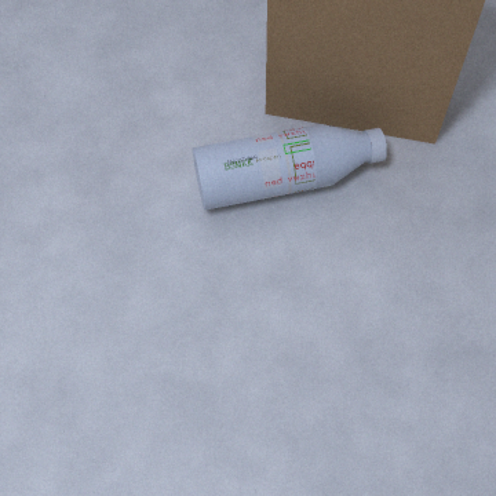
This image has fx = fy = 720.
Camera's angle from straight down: 29°
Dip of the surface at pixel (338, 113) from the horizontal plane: 90°
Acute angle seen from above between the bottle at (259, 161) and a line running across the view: 13°
